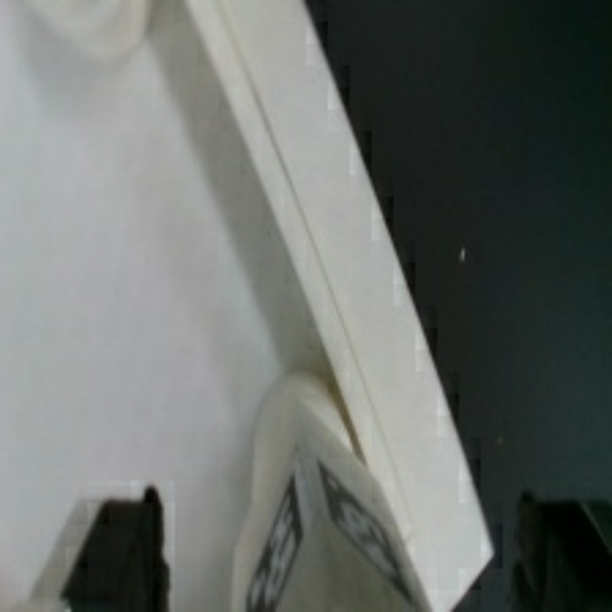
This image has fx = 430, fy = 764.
Camera distance of the spot at pixel (468, 383)?
Approximately 0.170 m.

i need the depth for the spot at pixel (195, 484)
Somewhere near 0.159 m.

Tell me how far it is between the spot at pixel (449, 323) and the spot at pixel (195, 484).
Roughly 0.102 m in a straight line.

